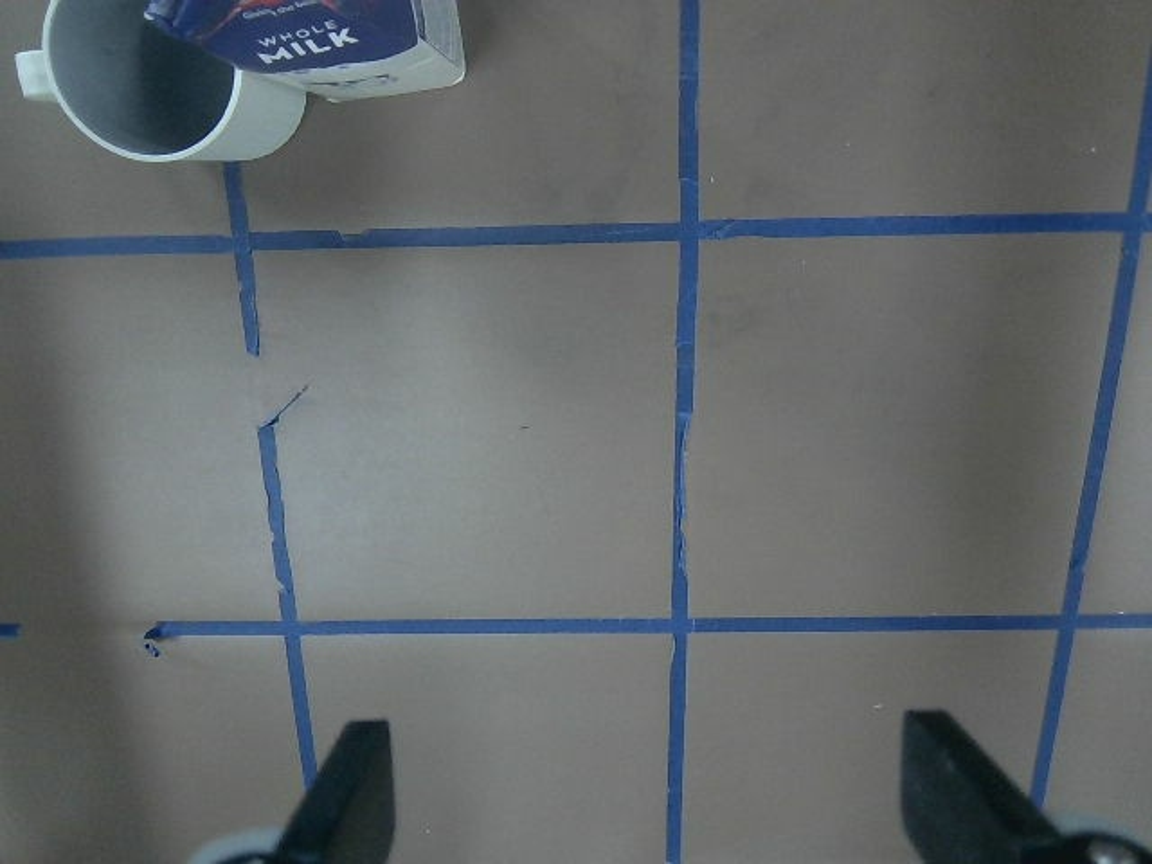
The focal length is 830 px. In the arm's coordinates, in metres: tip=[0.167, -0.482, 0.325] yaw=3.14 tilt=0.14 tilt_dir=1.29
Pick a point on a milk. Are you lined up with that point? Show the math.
Milk: at (333, 44)
Where the gripper would land: (623, 403)
Error right in the image ≈ -0.104 m
Error up in the image ≈ 0.164 m
Image right, in the arm's axes = (cos(yaw), sin(yaw)) = (cos(3.14), sin(3.14)) = (-1.000, 0.002)
Image up, in the arm's axes = (-sin(yaw), cos(yaw)) = (-0.002, -1.000)
Move = error right × image right + error up × image up = -0.104 × (-1.000, 0.002) + 0.164 × (-0.002, -1.000) = (0.104, -0.164) m
Goal = tip + move = (0.167, -0.482) + (0.104, -0.164) = (0.271, -0.646) m
Distance to move = √(0.104² + (-0.164)²) = 0.194 m
Lined up (within 0.02 m)? 0.194 ≥ 0.02, so no
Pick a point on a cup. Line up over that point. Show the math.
Cup: at (164, 81)
Where the gripper would land: (623, 403)
Error right in the image ≈ -0.231 m
Error up in the image ≈ 0.176 m
Image right, in the arm's axes = (cos(yaw), sin(yaw)) = (cos(3.14), sin(3.14)) = (-1.000, 0.002)
Image up, in the arm's axes = (-sin(yaw), cos(yaw)) = (-0.002, -1.000)
Move = error right × image right + error up × image up = -0.231 × (-1.000, 0.002) + 0.176 × (-0.002, -1.000) = (0.231, -0.176) m
Goal = tip + move = (0.167, -0.482) + (0.231, -0.176) = (0.398, -0.658) m
Distance to move = √(0.231² + (-0.176)²) = 0.290 m
Lined up before moving (within 0.02 m)? 0.290 ≥ 0.02, so no
